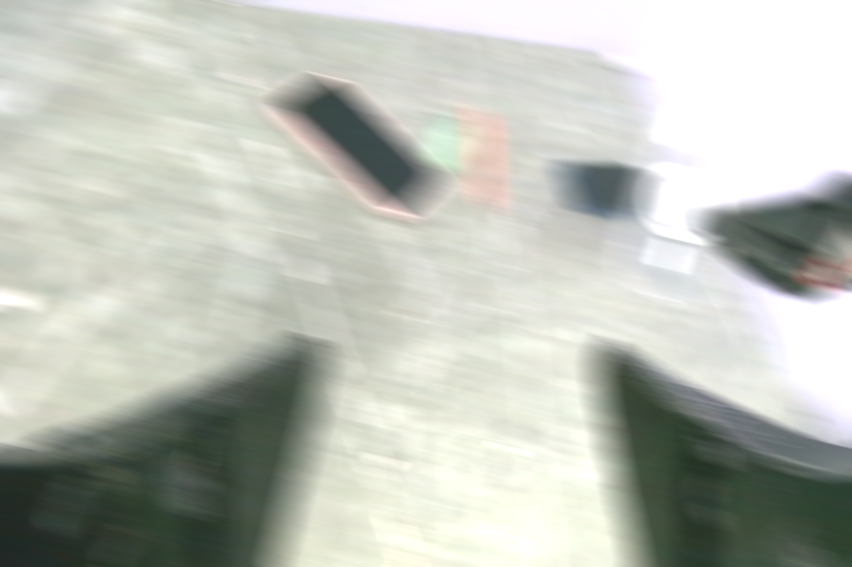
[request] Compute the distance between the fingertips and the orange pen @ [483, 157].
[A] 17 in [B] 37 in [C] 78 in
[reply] A
